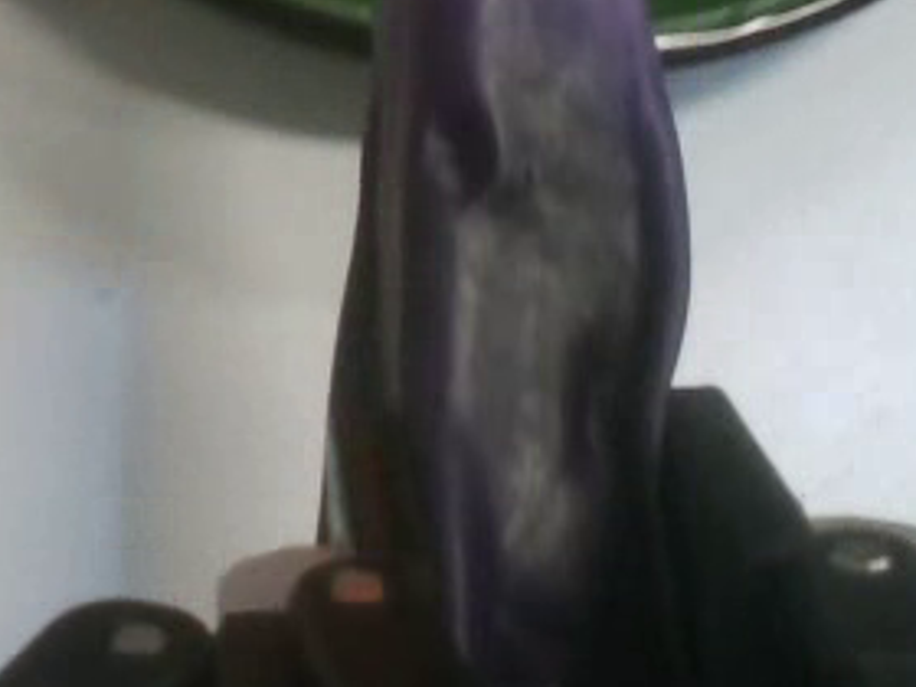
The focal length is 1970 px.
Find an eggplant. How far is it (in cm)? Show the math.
Pixel: (518, 266)
Opposite edges: (364, 193), (681, 169)
Size in the image = √((681 − 364)² + (193 − 169)²) = 318 px
True size ≈ 2.7 cm
Depth = focal length × true size / size in the image = 1970 × 2.7 / 318 = 16.7 cm
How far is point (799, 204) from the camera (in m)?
0.323
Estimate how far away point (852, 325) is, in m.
0.318
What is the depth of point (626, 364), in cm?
16.5
